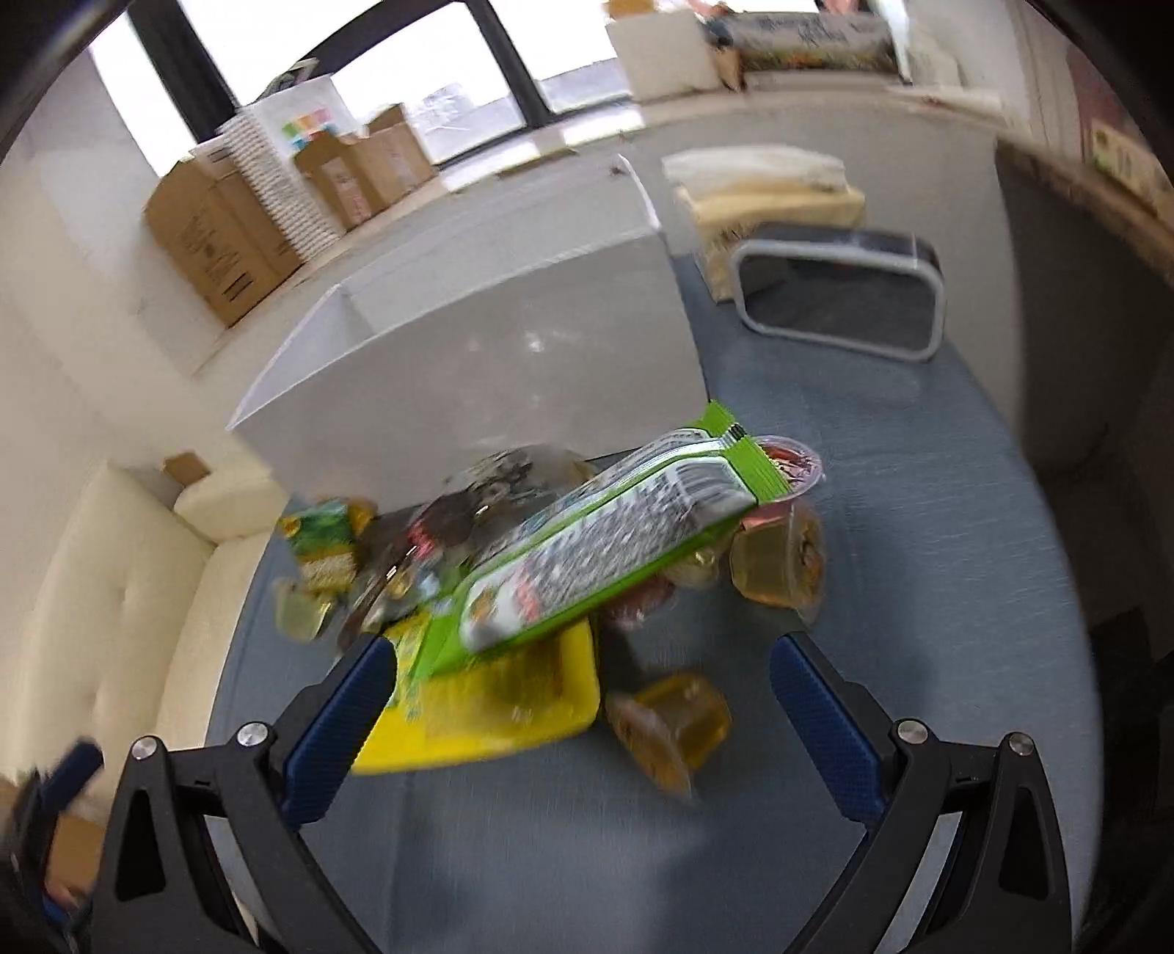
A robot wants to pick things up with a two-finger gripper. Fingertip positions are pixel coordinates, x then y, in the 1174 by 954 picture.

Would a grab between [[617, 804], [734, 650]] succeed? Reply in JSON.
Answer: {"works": true}

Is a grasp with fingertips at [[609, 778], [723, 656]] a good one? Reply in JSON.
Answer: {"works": true}

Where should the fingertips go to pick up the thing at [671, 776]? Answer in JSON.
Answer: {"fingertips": [[625, 788], [725, 665]]}

